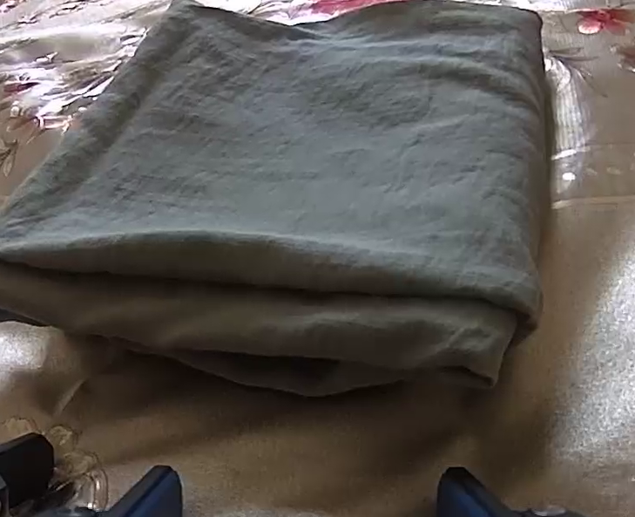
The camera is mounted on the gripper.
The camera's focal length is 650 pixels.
I want to know how far the pants seen at [297, 179] is from the camera.
Answer: Approx. 236 millimetres
Depth estimate for point [197, 413], please.
Answer: Approx. 191 millimetres
Need to know if point [77, 410] is further from the camera than point [483, 423].
Answer: Yes
Find the distance between point [479, 227] and the camera.
Answer: Approx. 180 millimetres
How far away does point [212, 267] sit from the point where this was shot?
Answer: Approx. 186 millimetres
In this photo, does point [248, 123] lie less than 600 millimetres from the point the shot was taken from?
Answer: Yes
In this image, is point [172, 389] over 300 millimetres away from the camera?
Answer: No
